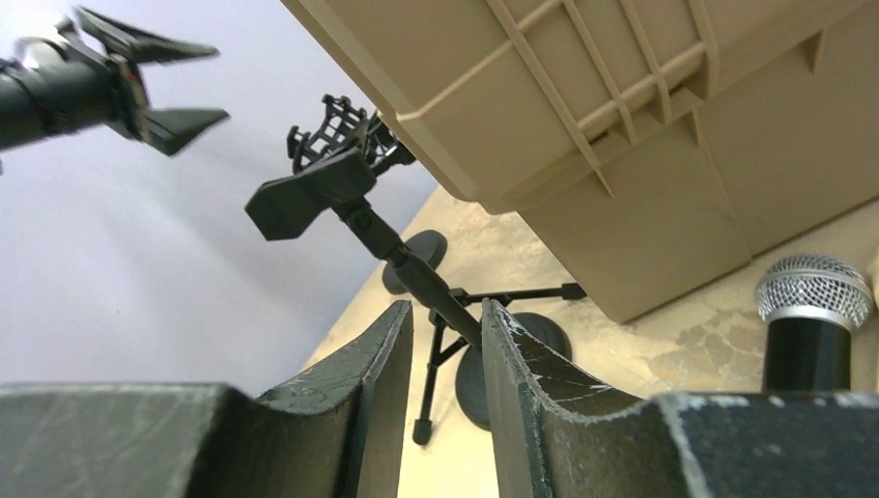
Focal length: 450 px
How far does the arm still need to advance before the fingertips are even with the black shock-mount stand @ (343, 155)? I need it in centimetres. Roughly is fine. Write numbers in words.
Fifteen centimetres.

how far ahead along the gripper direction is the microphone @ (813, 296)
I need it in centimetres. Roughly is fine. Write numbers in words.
Six centimetres.

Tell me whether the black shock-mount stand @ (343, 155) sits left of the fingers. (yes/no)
Yes.

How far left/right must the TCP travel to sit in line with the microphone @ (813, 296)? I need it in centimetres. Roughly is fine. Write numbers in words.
Nineteen centimetres right.

